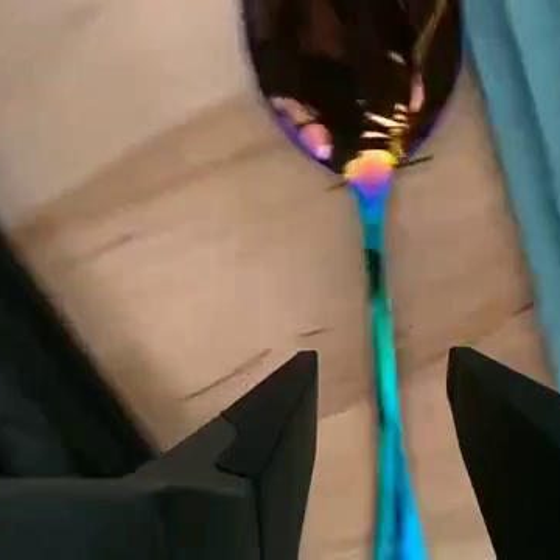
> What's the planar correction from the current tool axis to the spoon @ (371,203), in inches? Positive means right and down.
-0.1, -1.3
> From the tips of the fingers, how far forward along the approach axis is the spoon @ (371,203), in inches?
1.0
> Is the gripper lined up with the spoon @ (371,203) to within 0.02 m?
no
